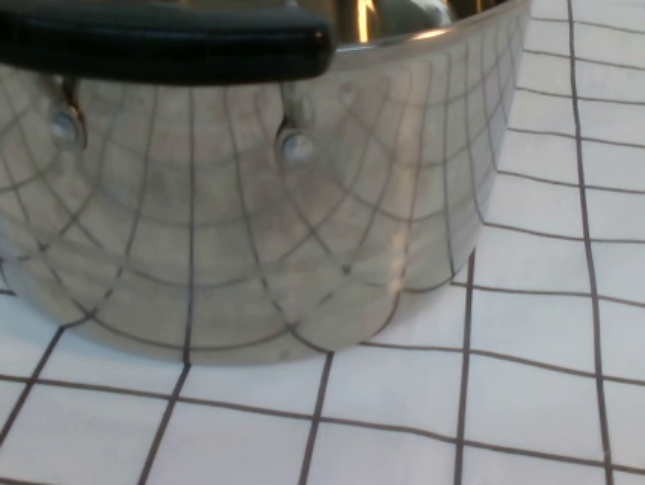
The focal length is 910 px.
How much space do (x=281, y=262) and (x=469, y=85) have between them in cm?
7.8

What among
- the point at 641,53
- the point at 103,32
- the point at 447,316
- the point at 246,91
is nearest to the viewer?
the point at 103,32

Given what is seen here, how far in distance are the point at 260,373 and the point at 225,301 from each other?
34 millimetres

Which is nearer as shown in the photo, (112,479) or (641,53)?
(112,479)

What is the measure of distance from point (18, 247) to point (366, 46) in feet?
0.46

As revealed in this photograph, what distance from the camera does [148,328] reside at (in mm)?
306

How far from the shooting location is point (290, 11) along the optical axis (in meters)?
0.19

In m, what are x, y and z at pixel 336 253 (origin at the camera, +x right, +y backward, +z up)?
(0.004, -0.291, -0.003)

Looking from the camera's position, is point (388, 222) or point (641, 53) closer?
point (388, 222)

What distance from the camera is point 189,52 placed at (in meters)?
0.17

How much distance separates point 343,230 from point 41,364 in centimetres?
11.5

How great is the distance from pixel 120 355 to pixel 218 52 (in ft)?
0.55

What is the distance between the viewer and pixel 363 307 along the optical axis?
314 mm

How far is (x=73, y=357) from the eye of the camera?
316 mm

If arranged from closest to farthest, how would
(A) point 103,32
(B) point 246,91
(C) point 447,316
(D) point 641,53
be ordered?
(A) point 103,32, (B) point 246,91, (C) point 447,316, (D) point 641,53

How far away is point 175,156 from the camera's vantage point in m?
0.25

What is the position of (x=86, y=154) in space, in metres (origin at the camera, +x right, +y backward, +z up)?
(-0.065, -0.257, 0.024)

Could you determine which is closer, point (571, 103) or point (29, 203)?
point (29, 203)

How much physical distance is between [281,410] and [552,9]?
321mm

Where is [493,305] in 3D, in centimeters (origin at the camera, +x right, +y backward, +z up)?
(6.4, -34.3, -2.4)

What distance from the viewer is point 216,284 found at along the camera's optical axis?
0.949 feet

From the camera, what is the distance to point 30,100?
0.823 feet

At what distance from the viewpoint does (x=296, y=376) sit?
313 mm
